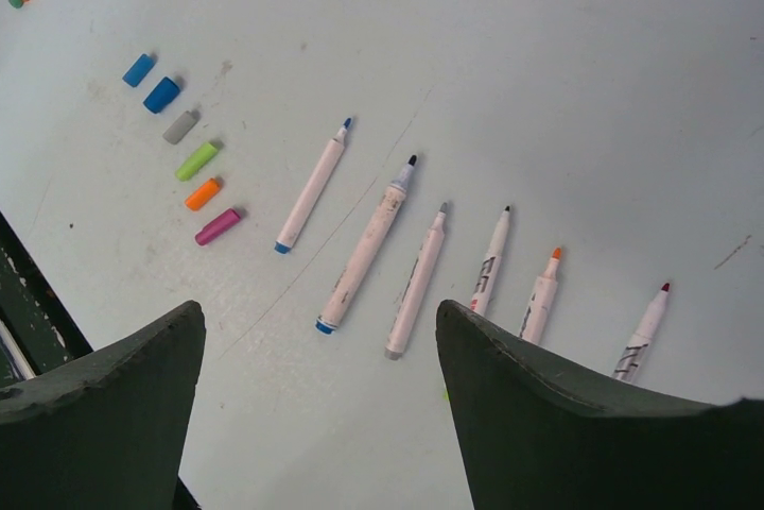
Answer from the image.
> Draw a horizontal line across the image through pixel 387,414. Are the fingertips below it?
No.
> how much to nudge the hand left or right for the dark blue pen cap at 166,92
13.3 cm to the left, roughly.
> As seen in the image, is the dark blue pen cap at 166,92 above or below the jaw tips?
The dark blue pen cap at 166,92 appears above the jaw tips in the image.
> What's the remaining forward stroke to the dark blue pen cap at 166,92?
Around 27.7 cm forward.
